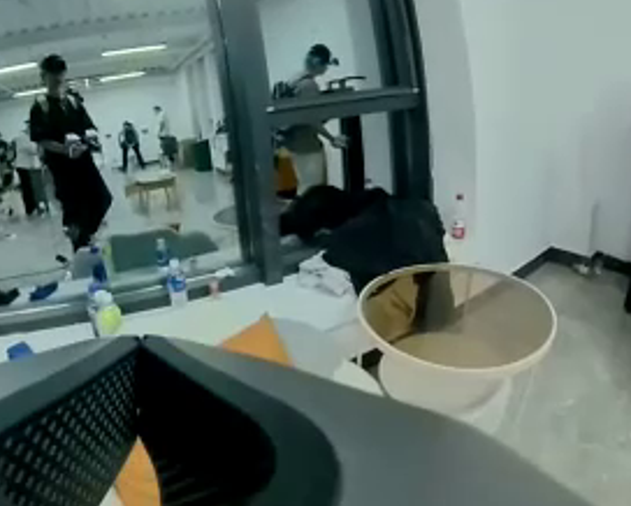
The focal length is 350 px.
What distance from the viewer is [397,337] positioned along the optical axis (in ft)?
4.80

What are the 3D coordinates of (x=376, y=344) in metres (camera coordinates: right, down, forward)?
(0.178, 0.256, 1.078)

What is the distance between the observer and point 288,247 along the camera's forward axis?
168.2cm

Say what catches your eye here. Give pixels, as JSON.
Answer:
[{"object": "pillow", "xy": [138, 488]}]

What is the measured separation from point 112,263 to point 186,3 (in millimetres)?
4619

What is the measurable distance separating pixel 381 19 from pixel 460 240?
1.10 meters

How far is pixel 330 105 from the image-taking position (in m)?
1.41

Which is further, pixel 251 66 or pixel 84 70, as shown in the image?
pixel 84 70

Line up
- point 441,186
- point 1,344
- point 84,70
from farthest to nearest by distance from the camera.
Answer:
point 84,70, point 441,186, point 1,344

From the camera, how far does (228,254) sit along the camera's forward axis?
1680 millimetres

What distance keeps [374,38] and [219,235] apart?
135.1 centimetres

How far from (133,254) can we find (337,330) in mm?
984

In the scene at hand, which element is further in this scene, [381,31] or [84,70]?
[84,70]

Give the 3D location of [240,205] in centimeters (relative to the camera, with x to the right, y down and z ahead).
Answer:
(-30.9, -19.8, 149.2)

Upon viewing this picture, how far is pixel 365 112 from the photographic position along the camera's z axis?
153.9 centimetres

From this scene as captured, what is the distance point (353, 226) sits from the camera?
1521 mm

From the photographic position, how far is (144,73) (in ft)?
15.68

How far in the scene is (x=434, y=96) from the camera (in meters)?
1.64
